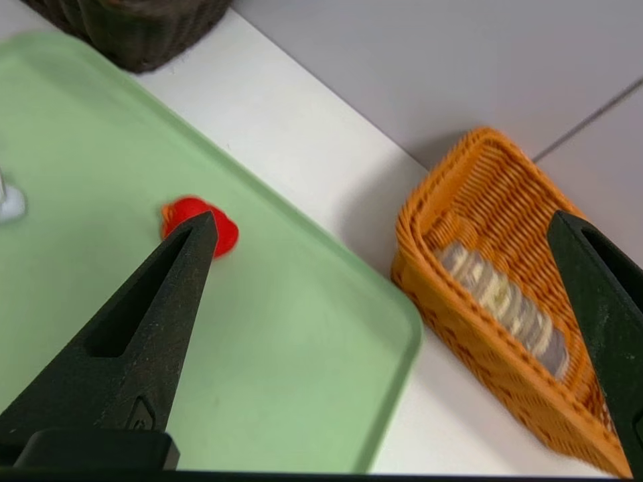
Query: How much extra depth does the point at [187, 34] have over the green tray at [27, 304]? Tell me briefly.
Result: Looks like 10.7 cm.
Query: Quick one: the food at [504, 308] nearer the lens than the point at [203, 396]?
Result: No
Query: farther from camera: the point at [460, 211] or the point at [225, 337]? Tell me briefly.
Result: the point at [460, 211]
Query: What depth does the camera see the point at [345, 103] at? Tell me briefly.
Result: It's about 46.3 cm away.
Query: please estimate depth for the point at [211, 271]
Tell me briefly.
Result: Roughly 31.3 cm from the viewpoint.
